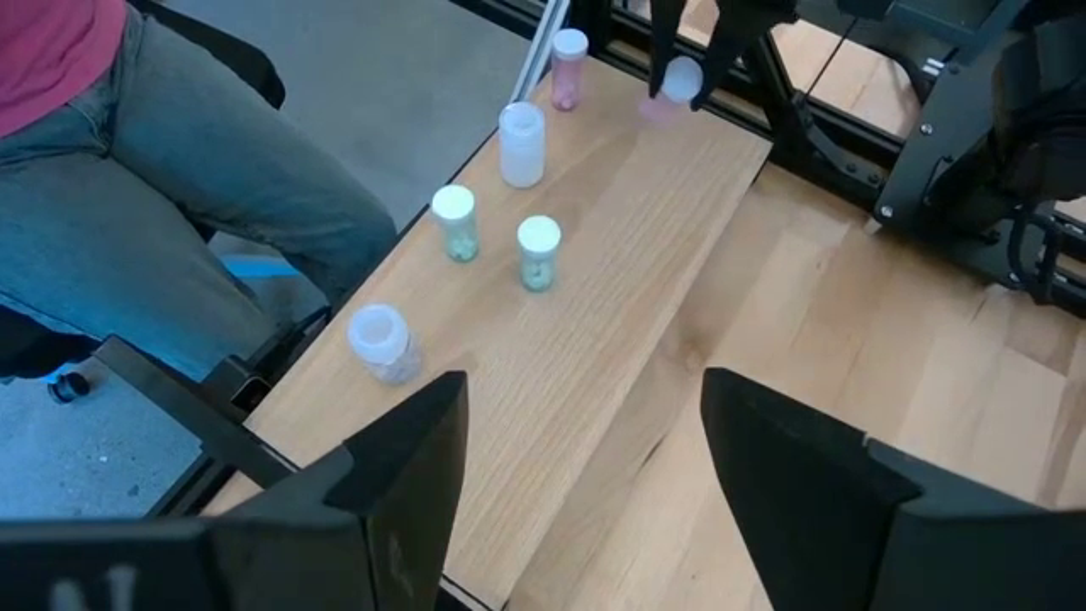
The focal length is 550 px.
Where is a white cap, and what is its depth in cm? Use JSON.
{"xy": [379, 336], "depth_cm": 30.7}
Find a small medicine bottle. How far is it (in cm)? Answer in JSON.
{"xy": [453, 201], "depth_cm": 34.5}
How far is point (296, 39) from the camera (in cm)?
170.2
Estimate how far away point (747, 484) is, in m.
0.091
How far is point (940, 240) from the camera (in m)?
0.440
